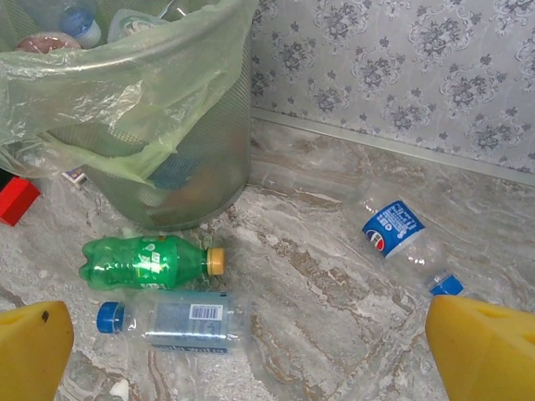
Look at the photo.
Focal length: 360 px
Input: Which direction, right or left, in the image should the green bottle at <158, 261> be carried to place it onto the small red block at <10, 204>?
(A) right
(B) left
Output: (B)
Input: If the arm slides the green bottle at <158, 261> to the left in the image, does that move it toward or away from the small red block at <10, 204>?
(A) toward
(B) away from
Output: (A)
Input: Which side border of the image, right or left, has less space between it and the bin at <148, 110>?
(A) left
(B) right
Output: (A)
